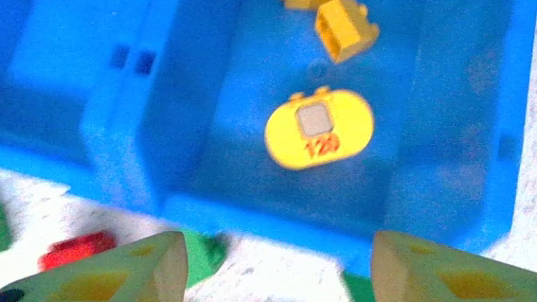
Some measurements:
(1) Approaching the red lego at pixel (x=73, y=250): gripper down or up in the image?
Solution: down
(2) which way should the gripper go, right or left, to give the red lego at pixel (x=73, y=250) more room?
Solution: right
